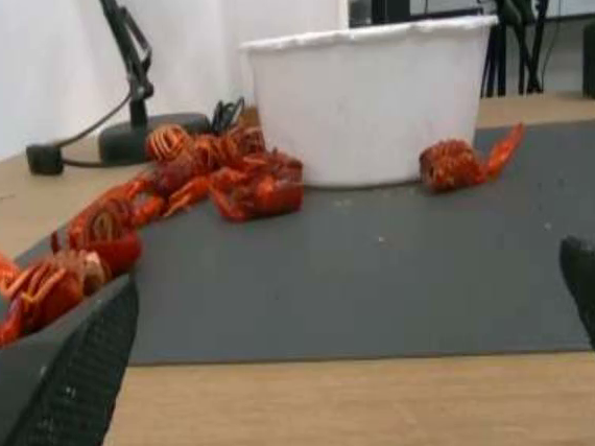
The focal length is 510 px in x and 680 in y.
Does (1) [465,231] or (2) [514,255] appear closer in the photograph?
(2) [514,255]

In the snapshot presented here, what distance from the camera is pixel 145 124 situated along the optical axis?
66.7 centimetres

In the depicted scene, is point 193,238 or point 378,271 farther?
point 193,238

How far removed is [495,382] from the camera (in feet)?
0.60

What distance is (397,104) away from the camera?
1.236 feet

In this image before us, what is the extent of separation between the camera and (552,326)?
209 mm

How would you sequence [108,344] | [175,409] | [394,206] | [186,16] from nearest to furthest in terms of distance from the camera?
[108,344] → [175,409] → [394,206] → [186,16]

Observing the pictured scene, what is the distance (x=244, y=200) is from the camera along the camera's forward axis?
14.12 inches

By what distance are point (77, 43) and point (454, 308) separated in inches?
29.70

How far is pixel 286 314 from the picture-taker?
24.2 cm

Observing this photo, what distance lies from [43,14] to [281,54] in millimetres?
586

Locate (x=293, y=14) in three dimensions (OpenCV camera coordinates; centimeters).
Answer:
(-0.5, -22.2, 72.8)

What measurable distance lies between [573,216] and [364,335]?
17.0cm

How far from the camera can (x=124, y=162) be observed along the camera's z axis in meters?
0.61

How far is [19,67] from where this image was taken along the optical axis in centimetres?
82.8

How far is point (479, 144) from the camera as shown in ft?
1.64

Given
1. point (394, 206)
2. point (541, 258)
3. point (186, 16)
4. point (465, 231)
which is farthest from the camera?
point (186, 16)

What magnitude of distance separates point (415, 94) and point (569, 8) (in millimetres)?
2476

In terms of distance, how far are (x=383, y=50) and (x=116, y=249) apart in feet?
0.68

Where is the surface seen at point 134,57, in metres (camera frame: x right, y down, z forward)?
(-0.206, -0.156, 0.649)

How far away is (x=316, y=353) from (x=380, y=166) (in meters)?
0.20

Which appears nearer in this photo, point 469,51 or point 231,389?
point 231,389

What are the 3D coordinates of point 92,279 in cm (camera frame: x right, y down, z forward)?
(-9.9, 2.1, 24.8)
